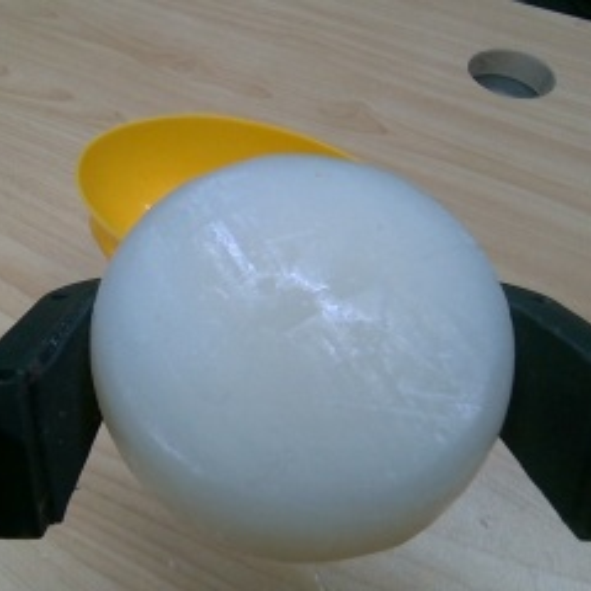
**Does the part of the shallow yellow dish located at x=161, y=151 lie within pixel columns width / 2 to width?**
no

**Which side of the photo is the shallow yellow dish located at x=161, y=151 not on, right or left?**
right

